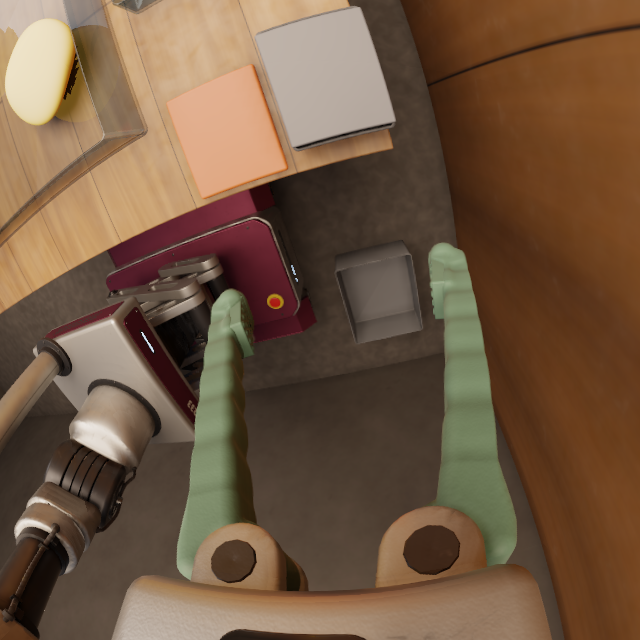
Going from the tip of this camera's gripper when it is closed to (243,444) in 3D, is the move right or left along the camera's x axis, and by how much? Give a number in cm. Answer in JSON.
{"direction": "left", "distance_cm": 3.2}

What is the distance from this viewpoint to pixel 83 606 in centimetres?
66.7

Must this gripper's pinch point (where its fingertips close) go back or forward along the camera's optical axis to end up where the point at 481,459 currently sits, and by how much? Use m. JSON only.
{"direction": "back", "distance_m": 0.116}

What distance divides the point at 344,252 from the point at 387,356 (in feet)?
1.663

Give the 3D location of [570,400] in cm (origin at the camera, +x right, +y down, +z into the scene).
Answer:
(47.1, 15.1, 48.2)

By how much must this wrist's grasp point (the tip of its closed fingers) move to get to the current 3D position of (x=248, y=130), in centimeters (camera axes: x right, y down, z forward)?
(-8.6, -18.6, 13.6)

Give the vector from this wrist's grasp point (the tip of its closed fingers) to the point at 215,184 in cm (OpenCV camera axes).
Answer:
(-12.8, -13.7, 17.0)

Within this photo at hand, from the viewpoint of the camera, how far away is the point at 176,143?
32.1 centimetres

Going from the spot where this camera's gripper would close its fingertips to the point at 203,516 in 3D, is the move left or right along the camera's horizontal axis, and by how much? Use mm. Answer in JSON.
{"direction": "left", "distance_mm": 35}

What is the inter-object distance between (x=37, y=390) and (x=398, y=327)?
1103mm

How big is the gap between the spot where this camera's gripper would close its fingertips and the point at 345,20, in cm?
24.8

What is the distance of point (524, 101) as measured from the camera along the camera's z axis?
38.4 centimetres

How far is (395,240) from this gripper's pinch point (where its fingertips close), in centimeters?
100.7

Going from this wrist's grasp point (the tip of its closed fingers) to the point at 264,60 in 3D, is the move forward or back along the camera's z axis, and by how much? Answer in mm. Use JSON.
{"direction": "forward", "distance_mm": 57}

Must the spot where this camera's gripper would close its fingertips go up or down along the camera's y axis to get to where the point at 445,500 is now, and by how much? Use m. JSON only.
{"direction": "down", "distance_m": 0.052}

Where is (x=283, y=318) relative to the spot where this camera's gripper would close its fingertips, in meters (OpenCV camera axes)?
(-0.119, 0.013, 0.818)

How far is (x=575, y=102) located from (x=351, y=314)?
3.389 ft

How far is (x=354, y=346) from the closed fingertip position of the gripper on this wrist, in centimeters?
120.9

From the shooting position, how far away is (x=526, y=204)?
51.6 cm

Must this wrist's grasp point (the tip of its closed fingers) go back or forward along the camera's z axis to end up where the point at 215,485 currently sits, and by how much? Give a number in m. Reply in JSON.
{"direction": "back", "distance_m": 0.105}
